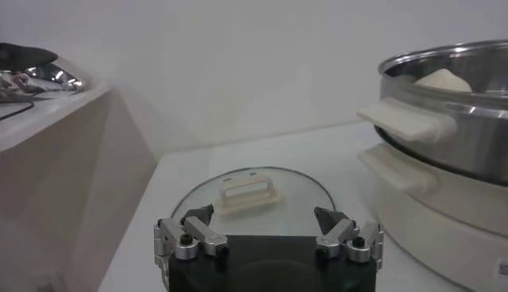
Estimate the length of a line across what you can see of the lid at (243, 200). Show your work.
Real span: about 27.7 cm
Opposite edges: (183, 199), (333, 202)
Apparent span = sqrt((333 - 183)^2 + (202 - 199)^2) = 150 px
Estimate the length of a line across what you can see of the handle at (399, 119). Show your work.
Real span: about 8.3 cm
Opposite edges: (363, 108), (450, 135)
Apparent span = sqrt((450 - 363)^2 + (135 - 108)^2) = 91 px
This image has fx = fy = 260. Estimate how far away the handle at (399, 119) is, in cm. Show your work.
Distance from the camera = focal length * real span / apparent span = 260 * 8.3 / 91 = 23.7 cm
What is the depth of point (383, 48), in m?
0.64
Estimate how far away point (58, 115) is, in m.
0.43
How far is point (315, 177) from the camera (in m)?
0.52
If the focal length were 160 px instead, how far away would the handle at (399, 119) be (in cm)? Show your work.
Distance from the camera = focal length * real span / apparent span = 160 * 8.3 / 91 = 14.6 cm
